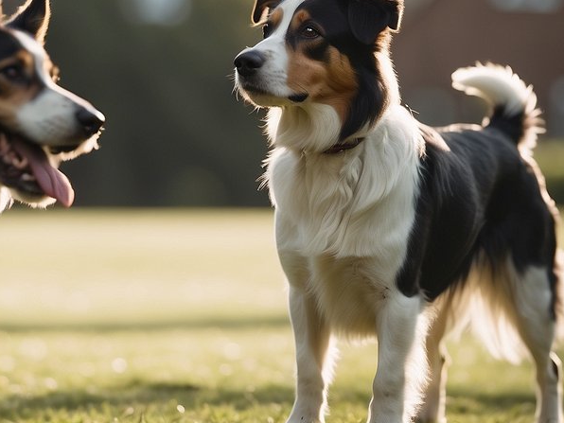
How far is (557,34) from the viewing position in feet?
143

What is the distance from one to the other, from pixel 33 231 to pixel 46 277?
8602 mm

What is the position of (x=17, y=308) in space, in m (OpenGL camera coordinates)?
(-3.19, -1.18, -13.78)

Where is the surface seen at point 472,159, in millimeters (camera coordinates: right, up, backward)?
(1100, 303, -6848)

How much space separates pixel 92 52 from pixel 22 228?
1249 centimetres

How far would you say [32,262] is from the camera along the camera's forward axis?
62.3ft

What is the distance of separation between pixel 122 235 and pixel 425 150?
60.0 ft

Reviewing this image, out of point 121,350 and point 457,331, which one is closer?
point 457,331

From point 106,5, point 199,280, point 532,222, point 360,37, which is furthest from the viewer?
point 106,5

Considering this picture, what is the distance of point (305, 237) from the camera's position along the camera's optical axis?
604 cm

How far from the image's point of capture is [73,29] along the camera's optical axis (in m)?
37.2

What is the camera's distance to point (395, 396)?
19.7 ft

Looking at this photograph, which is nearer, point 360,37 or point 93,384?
point 360,37

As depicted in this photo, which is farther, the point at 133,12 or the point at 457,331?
the point at 133,12

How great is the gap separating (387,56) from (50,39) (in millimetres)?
31086

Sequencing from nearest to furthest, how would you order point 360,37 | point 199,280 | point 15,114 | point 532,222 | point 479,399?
point 15,114 → point 360,37 → point 532,222 → point 479,399 → point 199,280

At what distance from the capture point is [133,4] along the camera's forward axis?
39360 mm

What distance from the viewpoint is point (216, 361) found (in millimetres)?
9672

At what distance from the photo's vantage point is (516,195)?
7.19m

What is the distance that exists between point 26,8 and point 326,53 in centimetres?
163

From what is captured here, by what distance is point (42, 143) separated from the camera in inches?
180

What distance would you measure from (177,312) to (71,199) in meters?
9.68

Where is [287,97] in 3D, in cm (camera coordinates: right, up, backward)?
(2, 58, -591)
